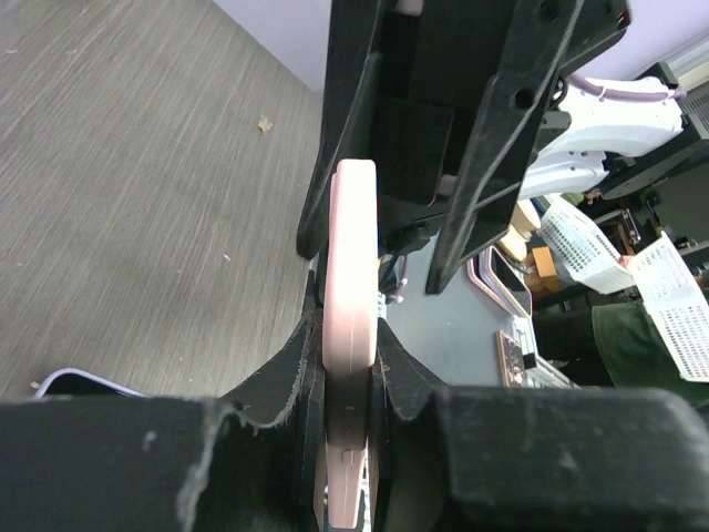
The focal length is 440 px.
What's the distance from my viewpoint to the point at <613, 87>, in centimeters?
Depth: 37.9 cm.
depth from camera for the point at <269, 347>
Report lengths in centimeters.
Maybe 41.2 cm.
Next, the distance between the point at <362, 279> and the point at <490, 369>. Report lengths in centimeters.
Approximately 66.4 cm.
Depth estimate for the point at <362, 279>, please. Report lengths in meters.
0.102 m.
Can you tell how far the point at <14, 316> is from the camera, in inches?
Maybe 10.8 in.
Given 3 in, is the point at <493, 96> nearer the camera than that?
No.
